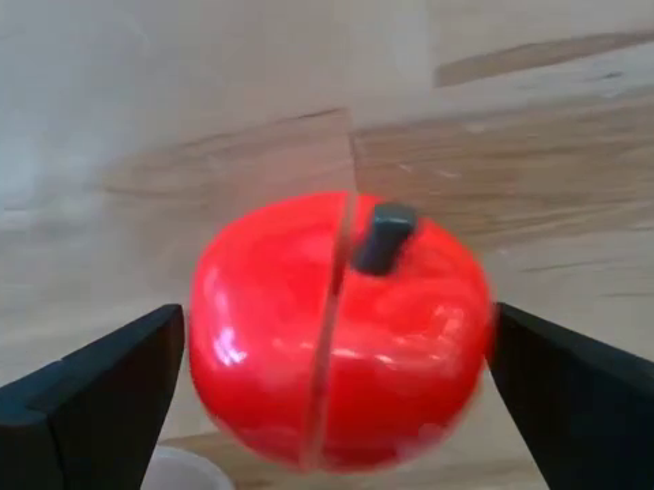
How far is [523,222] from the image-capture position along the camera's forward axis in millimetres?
118

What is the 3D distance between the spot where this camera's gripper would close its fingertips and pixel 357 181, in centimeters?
3.5

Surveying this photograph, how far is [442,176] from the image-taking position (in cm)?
11.1

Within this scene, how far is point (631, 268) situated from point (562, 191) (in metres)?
0.03

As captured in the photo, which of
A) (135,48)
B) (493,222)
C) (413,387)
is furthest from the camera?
(493,222)

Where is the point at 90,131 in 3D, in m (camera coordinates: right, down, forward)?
(-0.056, -0.027, 0.100)

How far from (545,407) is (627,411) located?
19 mm

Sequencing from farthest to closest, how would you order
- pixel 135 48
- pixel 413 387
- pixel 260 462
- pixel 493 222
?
pixel 260 462, pixel 493 222, pixel 135 48, pixel 413 387

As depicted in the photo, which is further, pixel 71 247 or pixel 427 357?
pixel 71 247

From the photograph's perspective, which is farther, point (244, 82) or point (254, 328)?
point (244, 82)

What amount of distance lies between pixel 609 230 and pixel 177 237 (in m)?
0.11

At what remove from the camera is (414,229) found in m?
0.07

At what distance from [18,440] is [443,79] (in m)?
0.10

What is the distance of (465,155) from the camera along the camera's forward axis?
0.11m

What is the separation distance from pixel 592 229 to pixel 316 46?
0.08m

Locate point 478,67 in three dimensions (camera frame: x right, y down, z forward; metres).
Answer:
(0.034, -0.040, 0.103)

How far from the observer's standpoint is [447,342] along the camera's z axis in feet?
0.25

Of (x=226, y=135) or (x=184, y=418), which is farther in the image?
(x=184, y=418)

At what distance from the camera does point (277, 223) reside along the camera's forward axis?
0.09m

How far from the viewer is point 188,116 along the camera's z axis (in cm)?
10.1

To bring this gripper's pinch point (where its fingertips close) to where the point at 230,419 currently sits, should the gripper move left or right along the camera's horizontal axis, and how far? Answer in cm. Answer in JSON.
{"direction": "left", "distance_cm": 1.9}

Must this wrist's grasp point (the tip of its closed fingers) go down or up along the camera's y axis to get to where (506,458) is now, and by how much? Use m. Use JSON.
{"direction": "down", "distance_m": 0.052}

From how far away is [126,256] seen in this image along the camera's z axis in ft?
0.37

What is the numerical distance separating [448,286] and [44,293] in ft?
0.34

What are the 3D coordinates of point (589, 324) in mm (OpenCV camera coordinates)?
(74, 23, 132)

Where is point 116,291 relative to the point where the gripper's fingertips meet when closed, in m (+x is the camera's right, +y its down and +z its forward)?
(-0.059, -0.006, 0.007)

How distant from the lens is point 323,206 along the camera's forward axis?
0.09 m
